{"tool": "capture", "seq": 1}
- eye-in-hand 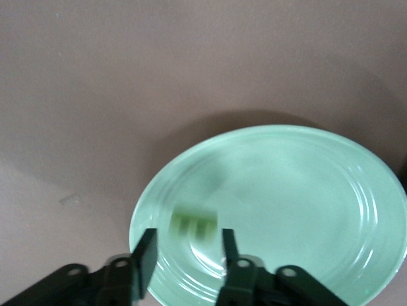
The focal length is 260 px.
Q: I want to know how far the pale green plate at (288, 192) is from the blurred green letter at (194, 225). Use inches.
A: That's roughly 3.0 inches.
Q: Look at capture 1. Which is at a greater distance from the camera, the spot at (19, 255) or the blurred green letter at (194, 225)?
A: The spot at (19, 255), I'd say.
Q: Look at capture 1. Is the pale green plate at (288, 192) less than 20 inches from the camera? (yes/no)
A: Yes
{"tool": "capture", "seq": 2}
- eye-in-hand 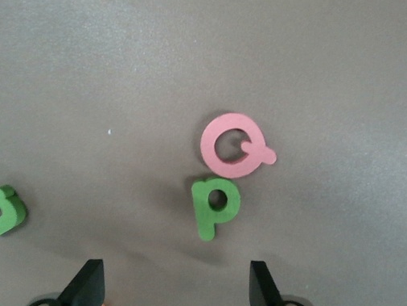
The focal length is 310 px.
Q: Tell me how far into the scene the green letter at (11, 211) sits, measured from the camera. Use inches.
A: The depth is 6.5 inches.
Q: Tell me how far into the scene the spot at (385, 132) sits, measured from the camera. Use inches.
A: I'd estimate 6.6 inches.
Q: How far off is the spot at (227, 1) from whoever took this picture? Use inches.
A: Roughly 6.2 inches from the viewpoint.
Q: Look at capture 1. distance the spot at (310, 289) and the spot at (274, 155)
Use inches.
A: 3.6 inches or so.
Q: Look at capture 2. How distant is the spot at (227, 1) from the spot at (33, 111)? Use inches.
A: About 4.6 inches.
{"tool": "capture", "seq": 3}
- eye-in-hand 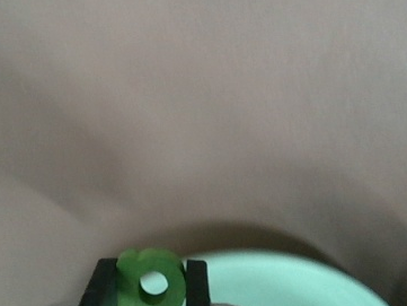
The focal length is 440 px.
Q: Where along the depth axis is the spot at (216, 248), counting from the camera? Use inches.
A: I'd estimate 9.3 inches.
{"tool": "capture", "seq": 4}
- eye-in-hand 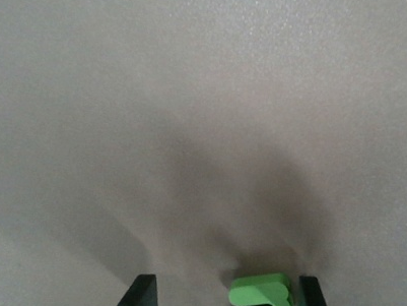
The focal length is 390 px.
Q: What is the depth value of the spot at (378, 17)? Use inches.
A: It's about 5.2 inches away.
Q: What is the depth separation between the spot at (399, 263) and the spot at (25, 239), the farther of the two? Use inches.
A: Roughly 1.4 inches.
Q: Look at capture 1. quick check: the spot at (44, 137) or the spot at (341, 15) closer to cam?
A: The spot at (341, 15) is closer to the camera.
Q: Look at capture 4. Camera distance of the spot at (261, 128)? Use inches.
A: Close to 5.8 inches.
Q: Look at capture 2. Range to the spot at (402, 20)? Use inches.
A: The spot at (402, 20) sits about 6.3 inches away.
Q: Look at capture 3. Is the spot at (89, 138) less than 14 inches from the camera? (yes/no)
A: Yes
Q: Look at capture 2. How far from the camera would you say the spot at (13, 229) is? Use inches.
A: I'd say 6.8 inches.
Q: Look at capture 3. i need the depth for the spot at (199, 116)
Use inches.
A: The depth is 8.4 inches.
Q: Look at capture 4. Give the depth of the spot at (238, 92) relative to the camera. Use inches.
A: Maybe 5.8 inches.
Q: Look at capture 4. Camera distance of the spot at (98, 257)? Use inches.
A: 6.8 inches.
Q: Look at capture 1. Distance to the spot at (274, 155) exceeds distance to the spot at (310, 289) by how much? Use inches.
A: That's about 3.0 inches.
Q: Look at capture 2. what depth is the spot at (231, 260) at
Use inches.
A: 6.9 inches.
